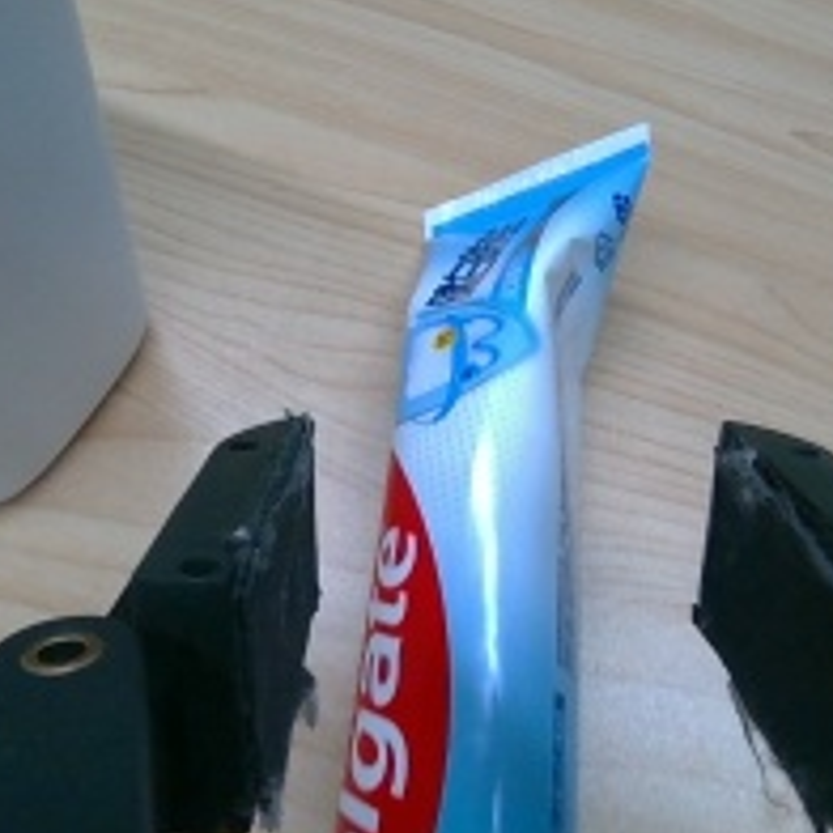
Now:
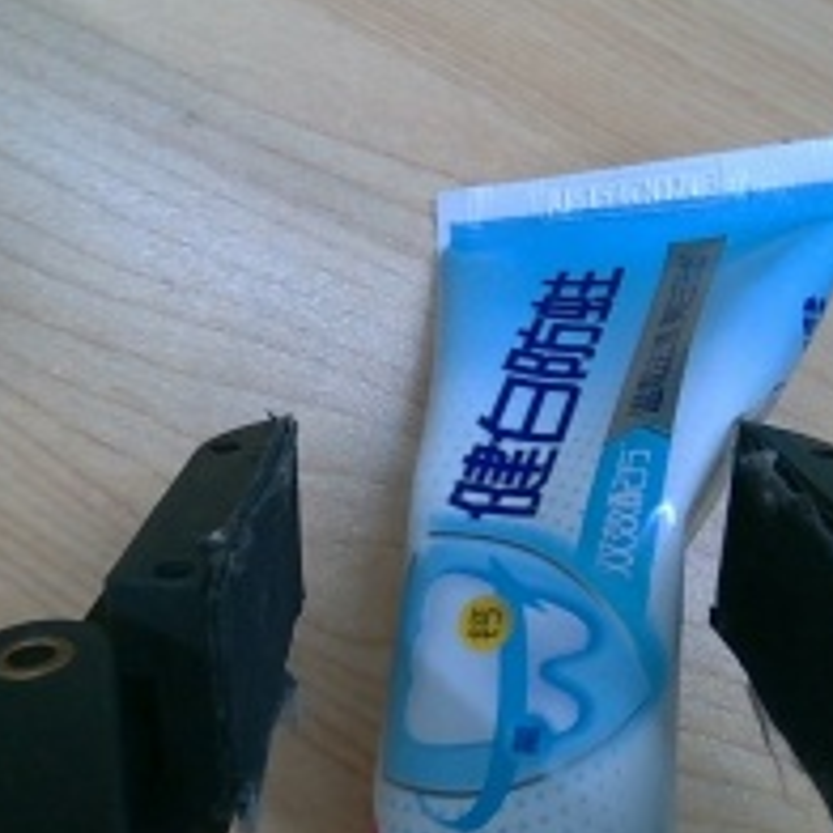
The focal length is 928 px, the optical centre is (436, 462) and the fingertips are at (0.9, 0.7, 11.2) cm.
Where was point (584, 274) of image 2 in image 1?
[503, 226]
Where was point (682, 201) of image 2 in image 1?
[554, 179]
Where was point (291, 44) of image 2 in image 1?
[333, 150]
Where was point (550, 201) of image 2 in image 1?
[485, 198]
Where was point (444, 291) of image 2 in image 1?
[425, 261]
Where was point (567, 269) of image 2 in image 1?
[494, 228]
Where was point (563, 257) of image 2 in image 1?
[492, 223]
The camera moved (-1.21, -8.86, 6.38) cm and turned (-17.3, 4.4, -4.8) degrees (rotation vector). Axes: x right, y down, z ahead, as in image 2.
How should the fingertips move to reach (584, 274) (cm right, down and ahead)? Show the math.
In image 1: (503, 226)
Lens distortion: small
Corrected for the turn = (503, 226) rotated by (17.3, -4.4, 4.8) degrees = (470, -102)
Parallax in y = -102 − 274 = -376 px
Pixels from centre = -102 − 462 = -564 px
Depth = (focal length × move down − pixels from centre × move ahead) / parallax = (928 × (-8.86) − (-564) × 6.38) / (-376) = (-8222.08 − (-3598.32)) / (-376) = -4623.76 / (-376) = 12.3 cm
Right of the camera = (x − centre x) × depth / focal length = (584 − 436) × 12.3 / 928 = 2.0 cm
Down from the camera = (y − centre y) × depth / focal length = (274 − 462) × 12.3 / 928 = -2.5 cm
From the fingertips = (right, down, depth) − fingertips = (2.0, -2.5, 12.3) − (0.9, 0.7, 11.2) = (1.1, -3.2, 1.1) cm
Would closing now pinch that exact spot? no
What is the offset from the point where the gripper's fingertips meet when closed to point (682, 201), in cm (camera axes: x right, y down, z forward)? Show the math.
In image 1: (554, 179)
Lens distortion: small
Corrected for the turn = (554, 179) rotated by (17.3, -4.4, 4.8) degrees = (534, -155)
Parallax in y = -155 − 201 = -356 px
Pixels from centre = -155 − 462 = -617 px
Depth = (focal length × move down − pixels from centre × move ahead) / parallax = (928 × (-8.86) − (-617) × 6.38) / (-356) = (-8222.08 − (-3936.46)) / (-356) = -4285.62 / (-356) = 12.0 cm
Right of the camera = (x − centre x) × depth / focal length = (682 − 436) × 12.0 / 928 = 3.2 cm
Down from the camera = (y − centre y) × depth / focal length = (201 − 462) × 12.0 / 928 = -3.4 cm
From the fingertips = (right, down, depth) − fingertips = (3.2, -3.4, 12.0) − (0.9, 0.7, 11.2) = (2.3, -4.1, 0.8) cm
Would closing now pinch that exact spot? no
